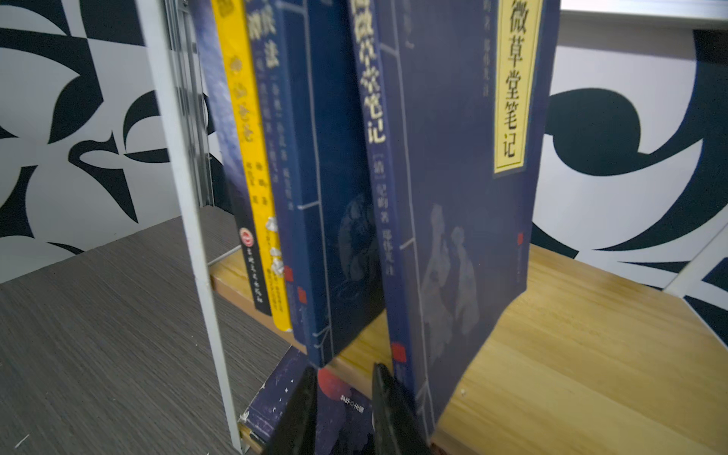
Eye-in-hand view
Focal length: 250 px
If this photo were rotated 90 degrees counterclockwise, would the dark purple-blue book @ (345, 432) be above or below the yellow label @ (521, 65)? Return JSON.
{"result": "below"}
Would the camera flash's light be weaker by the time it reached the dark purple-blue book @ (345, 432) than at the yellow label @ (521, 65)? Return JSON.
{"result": "yes"}
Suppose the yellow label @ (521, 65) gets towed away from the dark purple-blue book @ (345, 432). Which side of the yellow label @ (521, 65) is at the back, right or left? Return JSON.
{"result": "left"}
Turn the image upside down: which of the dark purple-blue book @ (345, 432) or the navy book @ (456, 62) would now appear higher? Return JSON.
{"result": "the dark purple-blue book"}
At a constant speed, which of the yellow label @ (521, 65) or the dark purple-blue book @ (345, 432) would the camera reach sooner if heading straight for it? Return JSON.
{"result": "the yellow label"}
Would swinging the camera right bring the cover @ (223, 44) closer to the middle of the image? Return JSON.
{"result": "no"}
